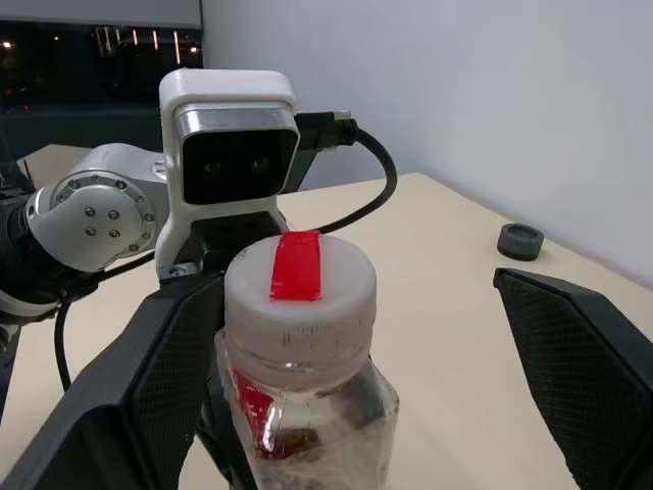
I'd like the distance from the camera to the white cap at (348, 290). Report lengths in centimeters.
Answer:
~9.9 centimeters
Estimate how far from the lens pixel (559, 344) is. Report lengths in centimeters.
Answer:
~7.7 centimeters
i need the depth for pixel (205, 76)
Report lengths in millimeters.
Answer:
~135 millimeters
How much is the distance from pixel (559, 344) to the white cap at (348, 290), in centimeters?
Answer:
~4.6 centimeters
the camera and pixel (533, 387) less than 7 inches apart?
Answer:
yes
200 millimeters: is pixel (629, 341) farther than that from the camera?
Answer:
no
